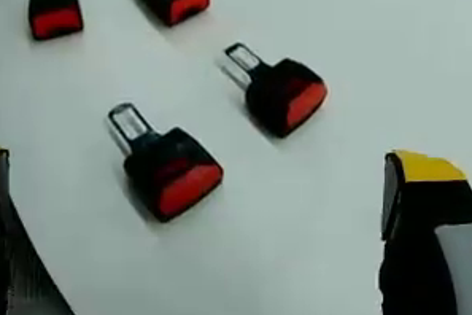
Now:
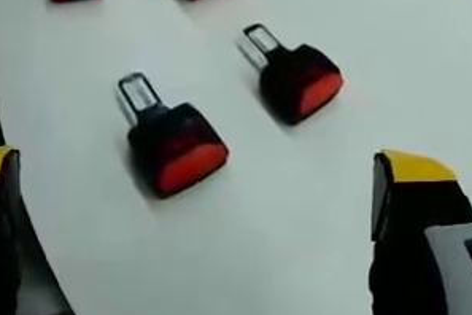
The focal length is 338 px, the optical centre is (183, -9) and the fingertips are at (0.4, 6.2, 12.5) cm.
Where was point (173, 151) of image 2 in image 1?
[169, 175]
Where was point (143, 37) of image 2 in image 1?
[127, 67]
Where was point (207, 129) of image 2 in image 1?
[200, 151]
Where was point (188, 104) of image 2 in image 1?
[178, 128]
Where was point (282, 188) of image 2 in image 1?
[277, 200]
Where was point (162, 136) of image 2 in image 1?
[157, 161]
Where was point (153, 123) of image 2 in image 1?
[146, 150]
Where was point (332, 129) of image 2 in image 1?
[320, 139]
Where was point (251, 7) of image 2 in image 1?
[230, 27]
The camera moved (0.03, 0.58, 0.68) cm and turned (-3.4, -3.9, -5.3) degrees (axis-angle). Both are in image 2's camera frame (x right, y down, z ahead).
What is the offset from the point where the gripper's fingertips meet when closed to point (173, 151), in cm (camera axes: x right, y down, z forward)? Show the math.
Same point in image 1: (169, 175)
Lens distortion: too large to triangulate
Depth ≈ 18.1 cm
Right of the camera ≈ -0.6 cm
Down from the camera ≈ 9.3 cm
Offset = (right, down, depth) − fingertips = (-0.6, 9.3, 18.1) − (0.4, 6.2, 12.5) = (-1.0, 3.1, 5.6) cm
Between the fingers? no
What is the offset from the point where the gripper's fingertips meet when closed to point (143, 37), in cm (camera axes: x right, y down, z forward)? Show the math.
Same point in image 1: (127, 67)
Lens distortion: small
With the camera's turn undone = (127, 67) rotated by (3.4, 3.9, 5.3) degrees = (145, 41)
Shift in y = 41 − 37 = 4 px, too small to triangulate
Depth ≈ 28.3 cm
Right of the camera = (x − centre x) × depth / focal length = (143 − 183) × 28.3 / 338 = -3.3 cm
Down from the camera = (y − centre y) × depth / focal length = (37 − (-9)) × 28.3 / 338 = 3.9 cm
Offset = (right, down, depth) − fingertips = (-3.3, 3.9, 28.3) − (0.4, 6.2, 12.5) = (-3.7, -2.3, 15.8) cm
Between the fingers? no
